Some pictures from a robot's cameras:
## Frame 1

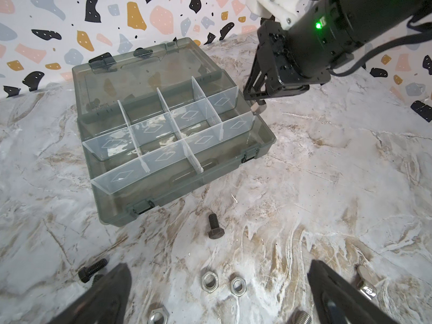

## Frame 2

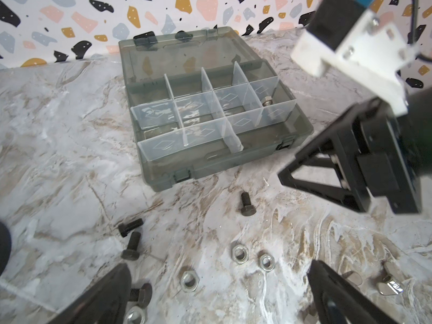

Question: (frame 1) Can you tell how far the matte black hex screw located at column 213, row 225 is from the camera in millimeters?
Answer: Its depth is about 280 mm.

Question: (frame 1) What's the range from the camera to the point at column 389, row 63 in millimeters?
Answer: The camera is 494 mm from the point at column 389, row 63.

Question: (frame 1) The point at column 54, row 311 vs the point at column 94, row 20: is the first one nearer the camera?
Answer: yes

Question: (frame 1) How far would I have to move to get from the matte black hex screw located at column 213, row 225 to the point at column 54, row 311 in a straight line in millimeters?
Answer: Best guess: 233 mm.

